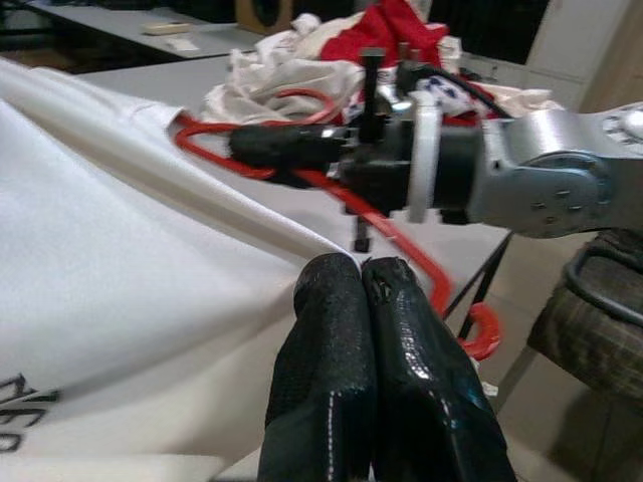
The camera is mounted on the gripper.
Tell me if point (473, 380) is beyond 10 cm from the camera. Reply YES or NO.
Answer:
NO
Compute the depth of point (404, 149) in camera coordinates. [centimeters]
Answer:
21.2 cm
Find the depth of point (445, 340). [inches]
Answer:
2.6 in
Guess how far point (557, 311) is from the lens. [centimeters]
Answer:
79.6 cm
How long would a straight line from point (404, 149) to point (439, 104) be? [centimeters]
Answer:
27.6 cm
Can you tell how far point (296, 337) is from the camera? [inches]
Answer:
2.6 in
